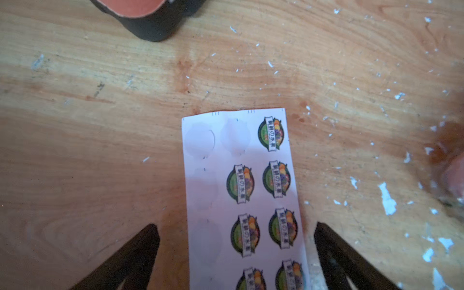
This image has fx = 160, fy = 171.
the white sticker sheet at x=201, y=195 camera range (inches) = 4.2
the white sticker sheet left-right relation to gripper = left
wrist image vertical delta from the tool axis to the white sticker sheet (inches) = up by 0.4
